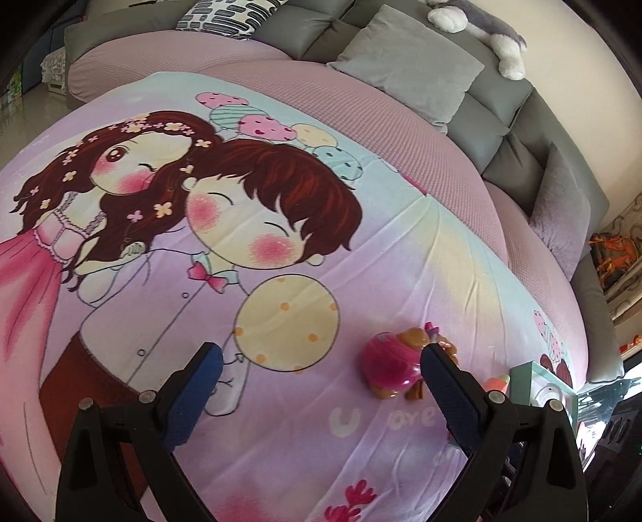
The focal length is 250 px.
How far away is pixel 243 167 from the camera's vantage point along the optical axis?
0.591 feet

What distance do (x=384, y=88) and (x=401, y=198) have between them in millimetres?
521

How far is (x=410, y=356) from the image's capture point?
5.03 inches

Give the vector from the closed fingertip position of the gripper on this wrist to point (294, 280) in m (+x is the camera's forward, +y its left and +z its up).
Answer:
(0.027, 0.016, 0.032)

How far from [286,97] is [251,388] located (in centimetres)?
39.7

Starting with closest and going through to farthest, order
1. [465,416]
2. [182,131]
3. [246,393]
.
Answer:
[465,416] < [246,393] < [182,131]

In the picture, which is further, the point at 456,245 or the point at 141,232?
the point at 456,245

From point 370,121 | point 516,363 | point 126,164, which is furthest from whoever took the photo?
point 370,121

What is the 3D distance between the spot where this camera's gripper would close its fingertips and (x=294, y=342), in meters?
0.018

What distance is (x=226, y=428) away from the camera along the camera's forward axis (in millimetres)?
101

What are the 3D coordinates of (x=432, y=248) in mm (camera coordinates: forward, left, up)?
(237, -117, 29)

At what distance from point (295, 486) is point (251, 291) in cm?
11.8

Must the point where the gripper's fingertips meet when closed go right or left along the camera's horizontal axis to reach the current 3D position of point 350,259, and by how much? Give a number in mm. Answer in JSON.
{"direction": "right", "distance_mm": 23}

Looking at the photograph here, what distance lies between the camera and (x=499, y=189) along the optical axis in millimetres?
692

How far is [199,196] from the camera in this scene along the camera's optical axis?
0.500ft

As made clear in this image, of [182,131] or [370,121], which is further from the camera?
[370,121]

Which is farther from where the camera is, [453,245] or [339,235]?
[453,245]

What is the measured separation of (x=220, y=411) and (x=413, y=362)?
107mm

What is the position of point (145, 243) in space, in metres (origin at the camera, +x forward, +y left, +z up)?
(0.126, 0.110, 0.021)

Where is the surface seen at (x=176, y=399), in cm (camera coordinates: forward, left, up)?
(6.6, 4.9, -4.2)

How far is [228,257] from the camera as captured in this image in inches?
5.76

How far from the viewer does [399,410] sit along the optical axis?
143 mm

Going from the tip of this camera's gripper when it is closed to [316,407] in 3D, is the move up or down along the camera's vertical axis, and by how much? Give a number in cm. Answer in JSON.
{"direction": "down", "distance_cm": 4.0}

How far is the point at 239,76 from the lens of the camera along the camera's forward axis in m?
0.316

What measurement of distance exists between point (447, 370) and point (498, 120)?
1026 millimetres

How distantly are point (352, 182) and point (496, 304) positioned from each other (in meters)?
0.227

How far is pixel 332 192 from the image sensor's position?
209 mm
